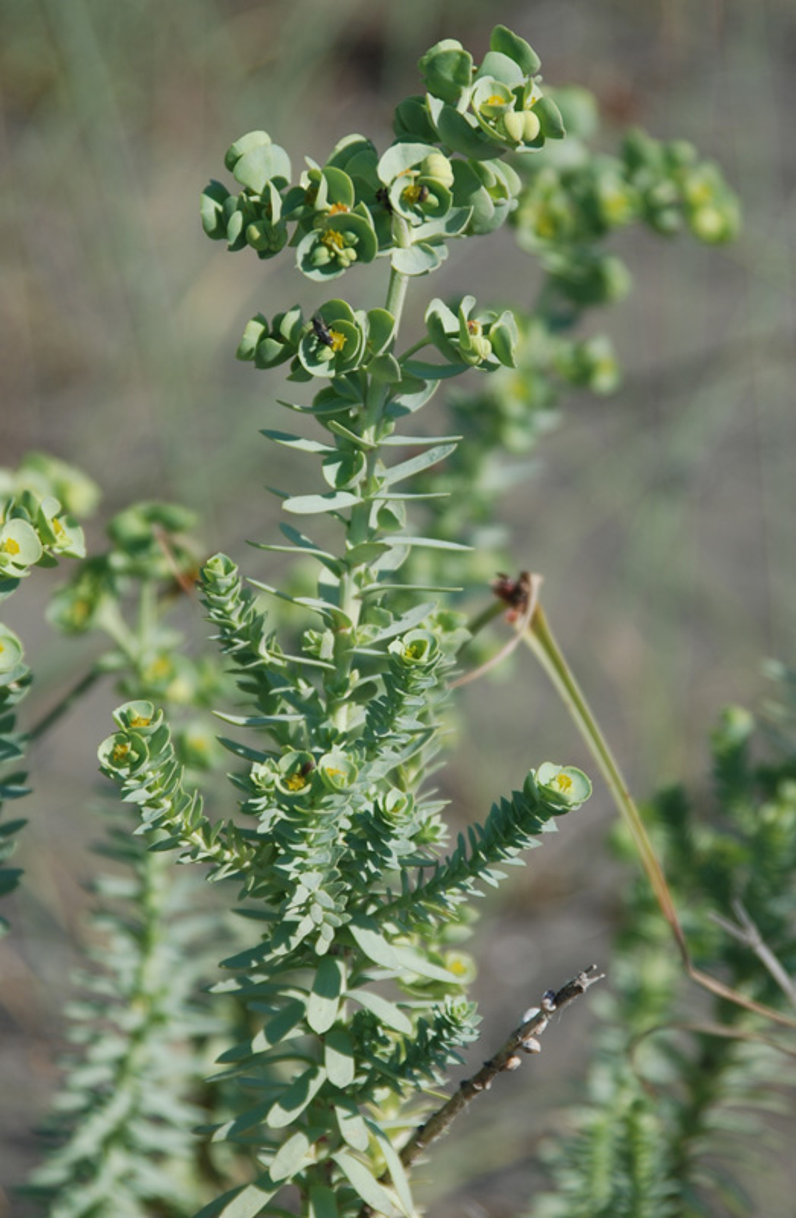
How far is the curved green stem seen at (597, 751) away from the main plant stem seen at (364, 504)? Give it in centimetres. 8.3 centimetres
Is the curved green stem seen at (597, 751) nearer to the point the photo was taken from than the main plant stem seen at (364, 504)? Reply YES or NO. NO
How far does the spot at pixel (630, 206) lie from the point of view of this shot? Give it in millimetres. 418 millimetres
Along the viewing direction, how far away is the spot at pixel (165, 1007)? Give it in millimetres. 356 millimetres
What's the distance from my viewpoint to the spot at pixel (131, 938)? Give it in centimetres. 36.8 centimetres
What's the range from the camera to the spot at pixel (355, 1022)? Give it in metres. 0.269 metres
